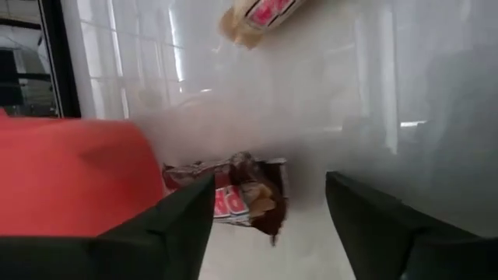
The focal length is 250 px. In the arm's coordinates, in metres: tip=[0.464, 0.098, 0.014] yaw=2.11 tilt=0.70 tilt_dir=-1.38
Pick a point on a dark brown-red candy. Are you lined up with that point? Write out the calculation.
Dark brown-red candy: at (249, 194)
Where the gripper would land if lowered straight down: (309, 171)
Gap right in the picture ≈ -0.017 m
Gap up in the picture ≈ -0.006 m
Picture right, in the arm's axes = (cos(yaw), sin(yaw)) = (cos(2.11), sin(2.11)) = (-0.513, 0.858)
Picture up, in the arm's axes = (-sin(yaw), cos(yaw)) = (-0.858, -0.513)
Move = gap right · picture right + gap up · picture up = -0.017 · (-0.513, 0.858) + (-0.006) · (-0.858, -0.513) = (0.014, -0.012) m
Goal = tip + move = (0.464, 0.098) + (0.014, -0.012) = (0.478, 0.086) m
Length of the move = √(0.014² + (-0.012)²) = 0.018 m
Lined up (within 0.02 m)? 0.018 < 0.02, so yes
